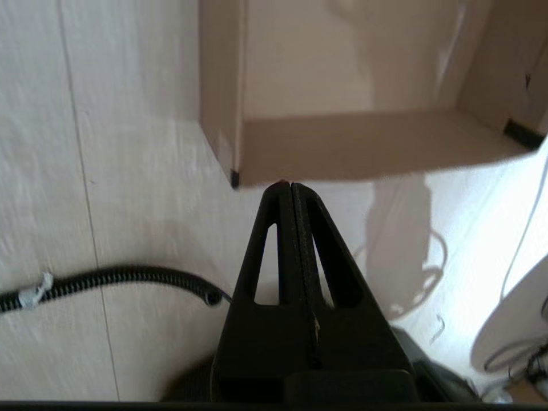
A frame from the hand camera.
Q1. Quick one: how much further out is the surface at (435,184) than the surface at (51,31)? In millimetres, please.
A1. By about 240 millimetres.

Q2. Give me the depth of the surface at (55,94). In millimetres, please.
A2. 334 millimetres.

Q3. So how far away from us is the surface at (13,109) in this picture? In millimetres, please.
A3. Somewhere near 328 millimetres.

Q4. Checking: how far is the surface at (109,342) from my camera right now? In millimetres, please.
A4. It's 532 millimetres away.

Q5. Pick the farther one: the surface at (400,291) or the surface at (336,27).
A5. That would be the surface at (400,291).

Q6. Measure the surface at (400,291) to the surface at (51,31), straight line. In millimetres, please.
A6. It's about 640 millimetres.

Q7. Could you work out the distance between the surface at (55,94) and the surface at (336,27)? In millimetres, please.
A7. Around 280 millimetres, point to point.

